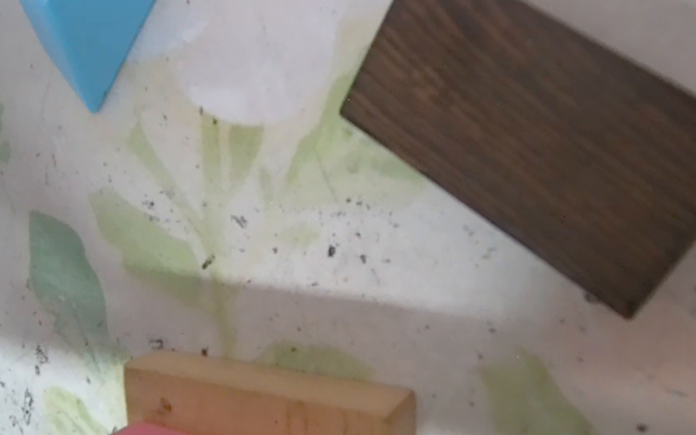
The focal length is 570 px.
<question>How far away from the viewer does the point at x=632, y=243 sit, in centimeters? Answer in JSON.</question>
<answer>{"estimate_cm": 8.8}</answer>
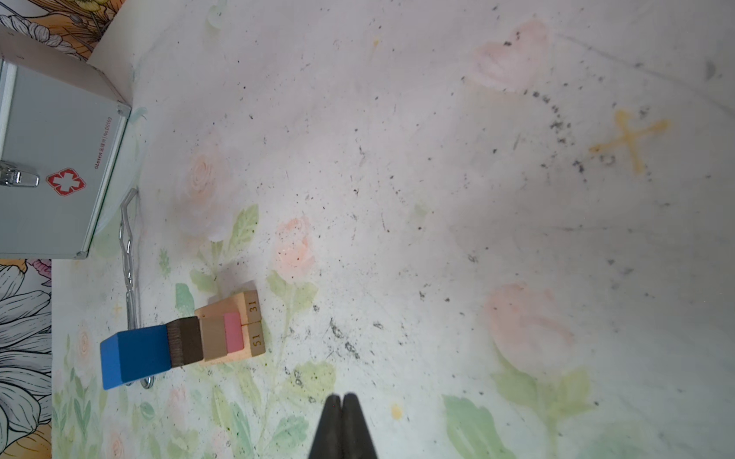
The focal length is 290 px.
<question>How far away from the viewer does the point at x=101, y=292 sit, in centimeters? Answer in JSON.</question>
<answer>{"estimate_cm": 39.9}</answer>
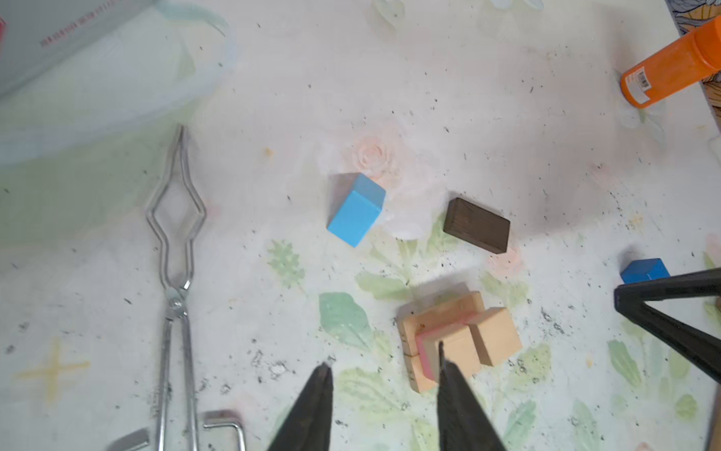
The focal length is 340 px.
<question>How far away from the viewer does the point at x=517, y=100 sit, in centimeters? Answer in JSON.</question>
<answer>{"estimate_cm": 36.3}</answer>
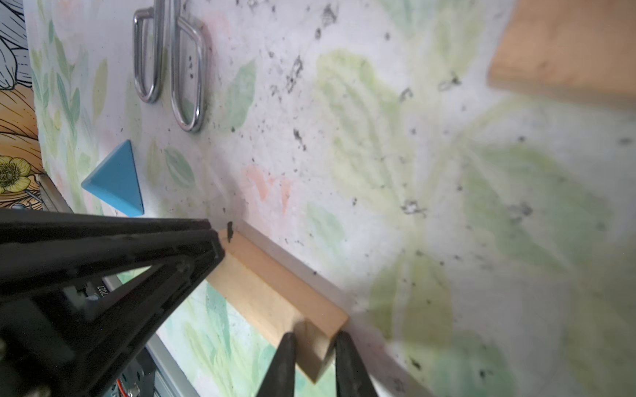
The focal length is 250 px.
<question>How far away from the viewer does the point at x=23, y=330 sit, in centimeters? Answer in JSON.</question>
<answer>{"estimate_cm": 7.0}</answer>
